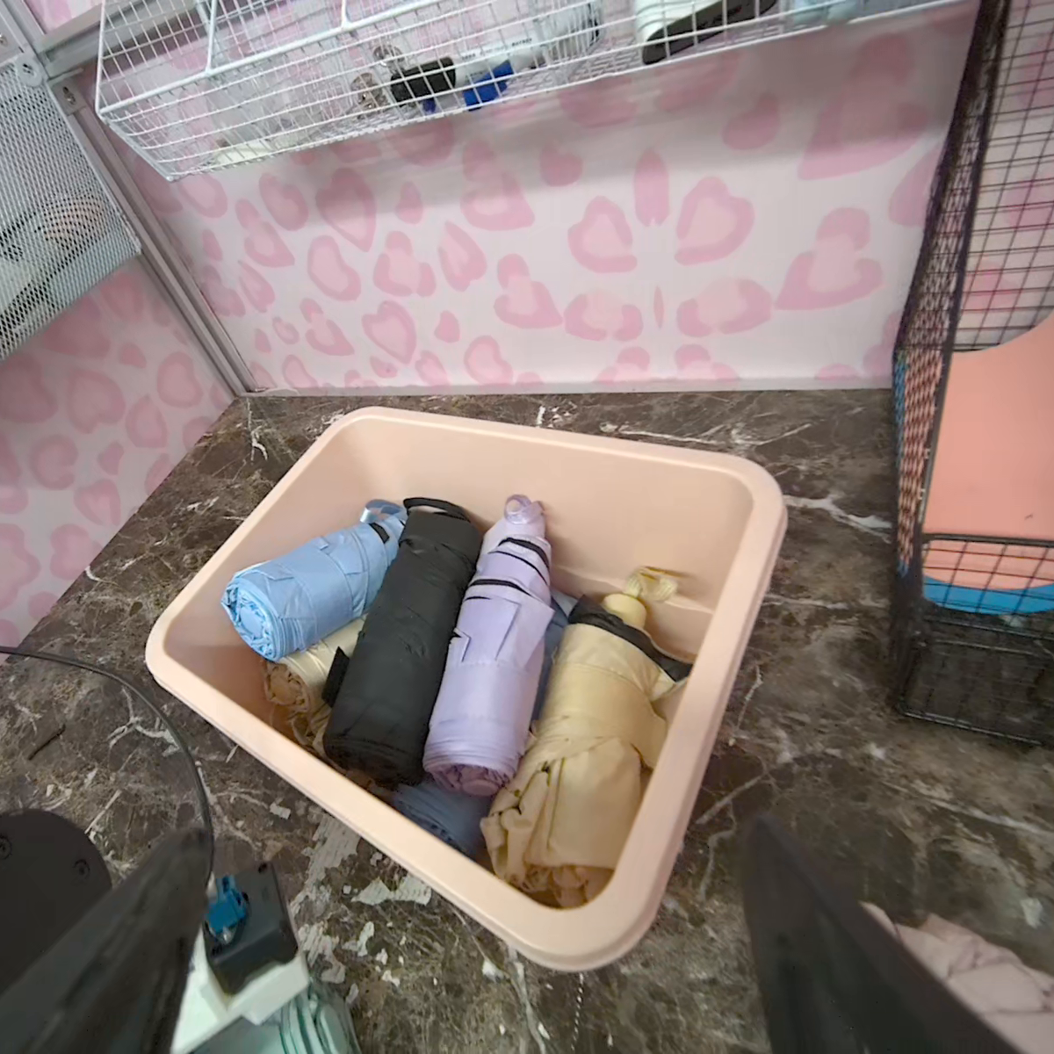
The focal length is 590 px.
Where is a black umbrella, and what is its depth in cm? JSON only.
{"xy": [392, 678], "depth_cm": 33.0}
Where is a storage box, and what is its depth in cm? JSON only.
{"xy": [661, 507], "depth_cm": 31.8}
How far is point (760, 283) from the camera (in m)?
0.496
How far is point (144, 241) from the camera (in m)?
0.729
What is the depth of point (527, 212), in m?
0.538
